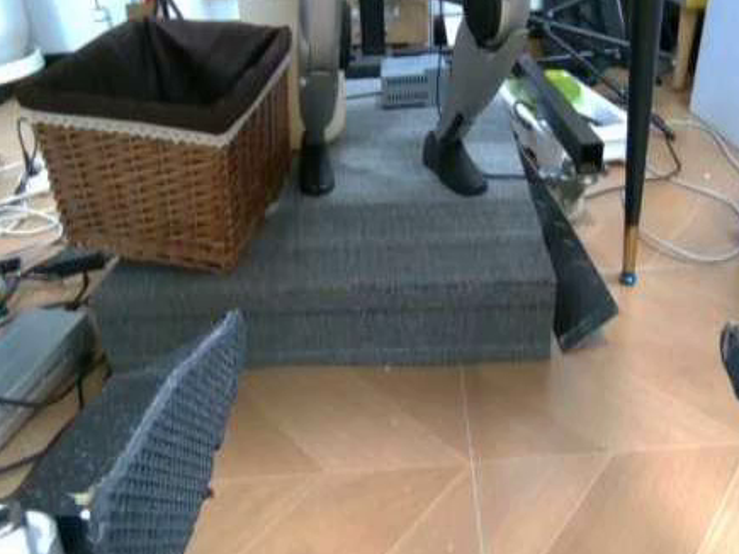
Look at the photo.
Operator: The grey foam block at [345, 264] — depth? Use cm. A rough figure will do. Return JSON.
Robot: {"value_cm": 94}
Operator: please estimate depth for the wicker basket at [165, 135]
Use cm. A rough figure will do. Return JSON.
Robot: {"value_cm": 86}
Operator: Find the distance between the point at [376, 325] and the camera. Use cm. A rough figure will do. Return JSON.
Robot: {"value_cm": 90}
